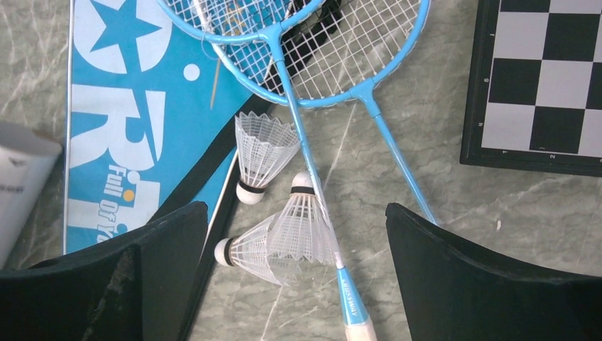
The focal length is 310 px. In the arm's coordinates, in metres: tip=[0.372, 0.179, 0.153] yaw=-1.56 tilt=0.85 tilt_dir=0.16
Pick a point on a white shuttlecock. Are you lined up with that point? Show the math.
White shuttlecock: pixel (268, 145)
Where the gripper would land if it went straight down: (324, 185)
Offset right in the image ≈ -0.038 m
Offset up in the image ≈ 0.033 m
Image right, in the arm's axes = (cos(yaw), sin(yaw)) = (cos(-1.56), sin(-1.56)) = (0.011, -1.000)
Image up, in the arm's axes = (-sin(yaw), cos(yaw)) = (1.000, 0.011)
Move = offset right × image right + offset up × image up = -0.038 × (0.011, -1.000) + 0.033 × (1.000, 0.011) = (0.033, 0.038) m
Goal = tip + move = (0.372, 0.179) + (0.033, 0.038) = (0.405, 0.217) m
Distance to move = √(0.033² + 0.038²) = 0.050 m
Lined up (within 0.02 m)? 0.050 ≥ 0.02, so no
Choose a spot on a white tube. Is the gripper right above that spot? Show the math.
White tube: pixel (30, 152)
Where the gripper would land if it went straight down: (324, 185)
Offset right in the image ≈ -0.279 m
Offset up in the image ≈ 0.031 m
Image right, in the arm's axes = (cos(yaw), sin(yaw)) = (cos(-1.56), sin(-1.56)) = (0.011, -1.000)
Image up, in the arm's axes = (-sin(yaw), cos(yaw)) = (1.000, 0.011)
Move = offset right × image right + offset up × image up = -0.279 × (0.011, -1.000) + 0.031 × (1.000, 0.011) = (0.028, 0.279) m
Goal = tip + move = (0.372, 0.179) + (0.028, 0.279) = (0.400, 0.458) m
Distance to move = √(0.028² + 0.279²) = 0.280 m
Lined up (within 0.02 m)? 0.280 ≥ 0.02, so no
